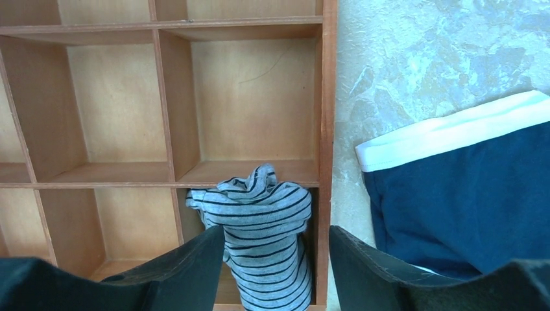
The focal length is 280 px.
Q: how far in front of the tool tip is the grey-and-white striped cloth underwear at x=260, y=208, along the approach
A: ~0.009 m
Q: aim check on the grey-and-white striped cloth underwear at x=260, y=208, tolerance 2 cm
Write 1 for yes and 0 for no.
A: 1
